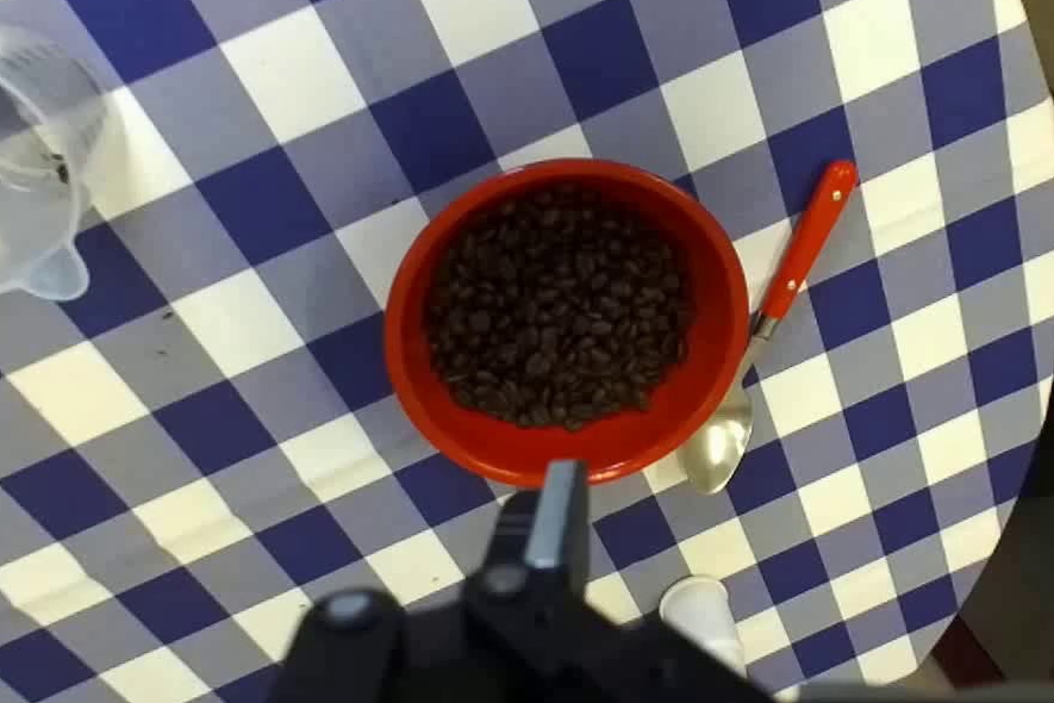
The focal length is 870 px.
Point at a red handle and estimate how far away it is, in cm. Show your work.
Pixel: (830, 197)
Endpoints: (770, 315), (848, 161)
Apparent size = sqrt((848 - 770)^2 + (315 - 161)^2) = 173 px
Physical size: about 8.7 cm
Depth = focal length * physical size / apparent size = 870 * 8.7 / 173 = 43.8 cm
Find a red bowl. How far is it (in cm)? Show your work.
Pixel: (501, 449)
Endpoints: (386, 322), (747, 322)
Apparent size = 747 - 386 = 361 px
Physical size: about 16.1 cm
Depth = focal length * physical size / apparent size = 870 * 16.1 / 361 = 38.8 cm
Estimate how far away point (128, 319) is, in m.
0.400
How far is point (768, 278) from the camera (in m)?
0.464
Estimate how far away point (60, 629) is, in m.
0.471
